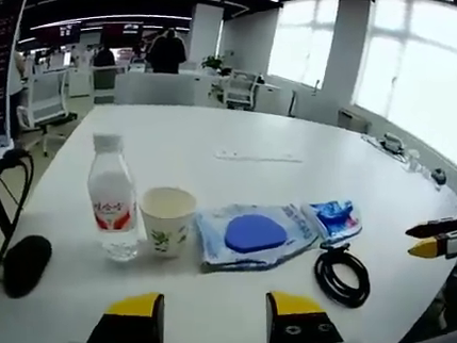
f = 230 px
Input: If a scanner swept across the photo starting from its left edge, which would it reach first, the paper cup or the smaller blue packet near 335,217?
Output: The paper cup.
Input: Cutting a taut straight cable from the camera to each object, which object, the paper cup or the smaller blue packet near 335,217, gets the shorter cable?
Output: The paper cup.
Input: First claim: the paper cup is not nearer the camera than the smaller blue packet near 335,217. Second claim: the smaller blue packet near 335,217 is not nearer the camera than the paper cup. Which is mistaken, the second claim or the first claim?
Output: The first claim.
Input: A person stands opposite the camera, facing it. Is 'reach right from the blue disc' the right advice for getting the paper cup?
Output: Yes.
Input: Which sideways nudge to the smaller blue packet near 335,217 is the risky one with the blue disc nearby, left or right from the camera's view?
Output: Left.
